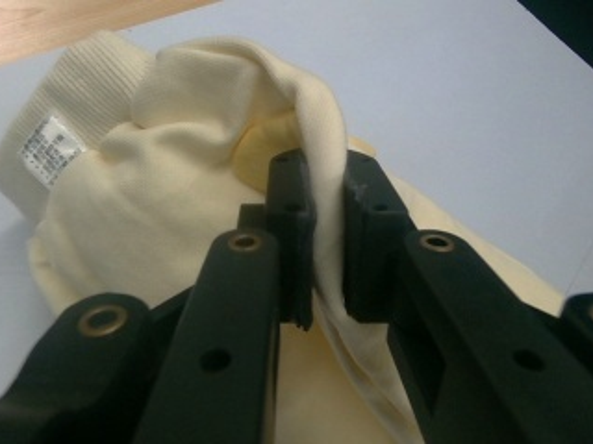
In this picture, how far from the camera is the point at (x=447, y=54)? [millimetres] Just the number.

340

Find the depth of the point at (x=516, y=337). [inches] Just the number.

2.2

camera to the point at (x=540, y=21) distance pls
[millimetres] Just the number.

455

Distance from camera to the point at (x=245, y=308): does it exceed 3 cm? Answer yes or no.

Yes

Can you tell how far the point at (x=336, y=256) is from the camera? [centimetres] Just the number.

9.8

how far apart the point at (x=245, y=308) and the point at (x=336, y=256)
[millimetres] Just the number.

39

